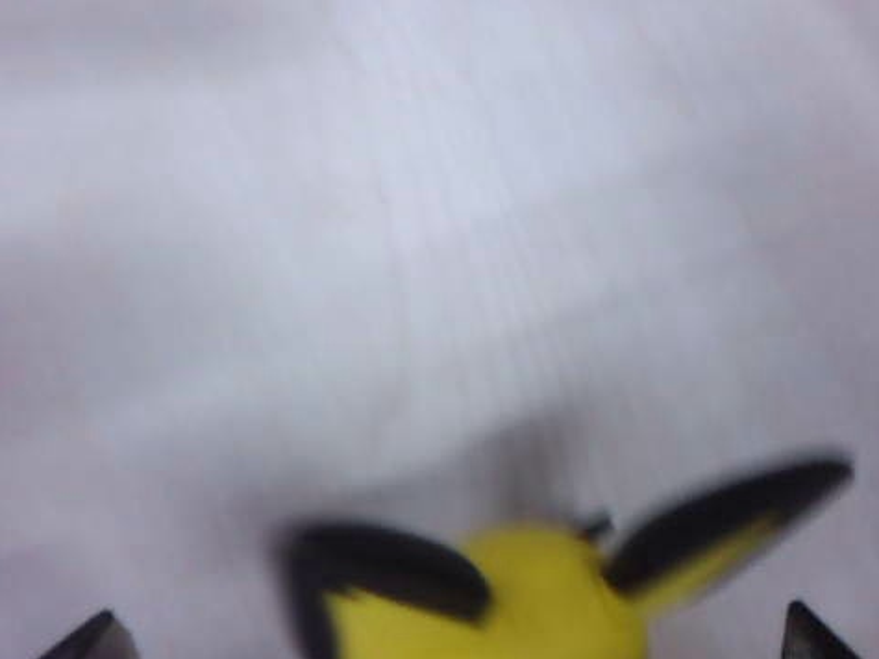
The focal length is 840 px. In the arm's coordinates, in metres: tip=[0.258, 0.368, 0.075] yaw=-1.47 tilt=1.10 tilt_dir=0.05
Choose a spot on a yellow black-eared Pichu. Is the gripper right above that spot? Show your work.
Yellow black-eared Pichu: pixel (515, 634)
Spot straight below the gripper: (461, 617)
Error right in the picture ≈ 0.007 m
Error up in the picture ≈ -0.001 m
Picture right, in the arm's axes = (cos(yaw), sin(yaw)) = (cos(-1.47), sin(-1.47)) = (0.101, -0.995)
Picture up, in the arm's axes = (-sin(yaw), cos(yaw)) = (0.995, 0.101)
Move = error right × picture right + error up × picture up = 0.007 × (0.101, -0.995) + (-0.001) × (0.995, 0.101) = (0.000, -0.007) m
New position = tip + move = (0.258, 0.368) + (0.000, -0.007) = (0.258, 0.361) m
Length of the move = √(0.000² + (-0.007)²) = 0.007 m
Lined up (within 0.02 m)? 0.007 < 0.02, so yes
